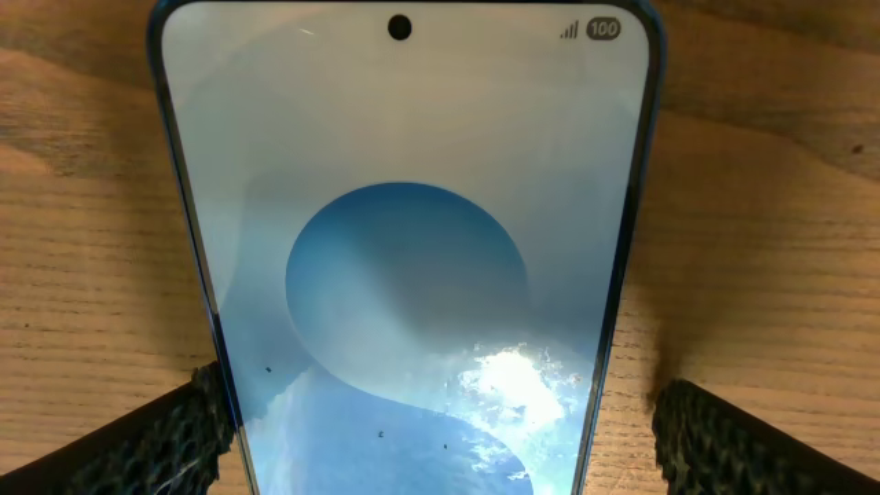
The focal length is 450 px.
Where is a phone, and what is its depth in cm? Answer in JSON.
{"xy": [410, 138], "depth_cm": 6.8}
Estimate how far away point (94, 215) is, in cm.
8.3
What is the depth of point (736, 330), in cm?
9.1
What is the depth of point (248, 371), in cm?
8.8
